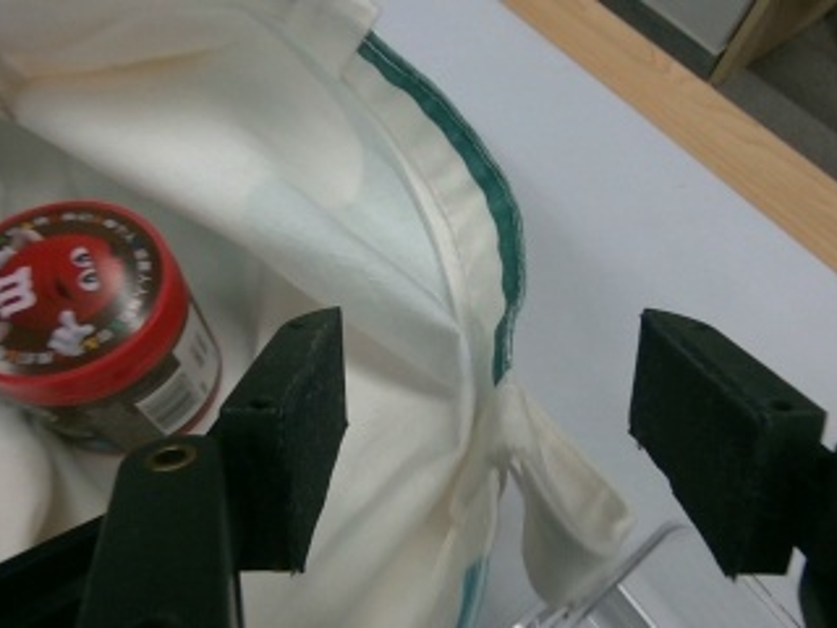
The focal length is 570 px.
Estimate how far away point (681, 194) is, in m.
0.317
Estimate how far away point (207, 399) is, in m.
0.220
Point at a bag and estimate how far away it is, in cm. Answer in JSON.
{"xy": [17, 82], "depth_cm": 19.2}
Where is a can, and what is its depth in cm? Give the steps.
Position in the image: (69, 320)
Edges: (31, 412), (150, 227)
Apparent size = √((150 − 31)² + (412 − 227)²) = 220 px
True size ≈ 6.5 cm
Depth = focal length × true size / apparent size = 570 × 6.5 / 220 = 16.8 cm
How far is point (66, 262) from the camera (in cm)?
16.8
